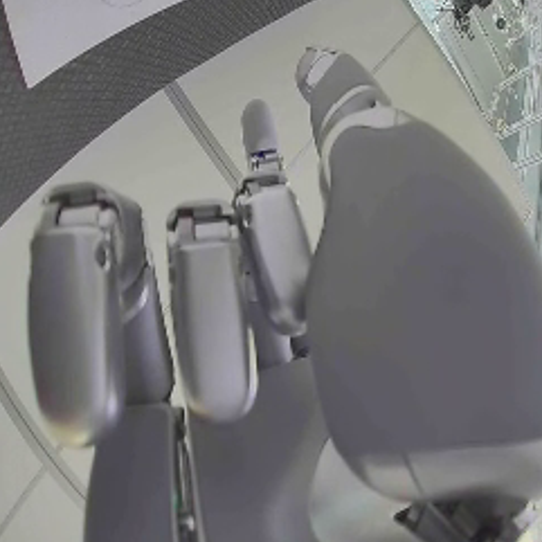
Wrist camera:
In the actual world, the point at (x=93, y=113) is how far from the point at (x=104, y=43)? Reply in plain English.
My estimate is 0.084 meters.
Of the point at (x=387, y=43) and the point at (x=93, y=113), which one is farther from the camera? Reply in plain English.
The point at (x=387, y=43), by depth.
In this picture, how far from the camera is the point at (x=104, y=43)? Reply in plain English.
Maybe 0.204 meters.
In this picture, how far from the camera is the point at (x=306, y=19)? Reply in plain English.
Approximately 0.973 meters.
Given the point at (x=262, y=7) and the point at (x=84, y=136), return the one farther from the camera. Reply in plain English.
Farther: the point at (x=262, y=7)
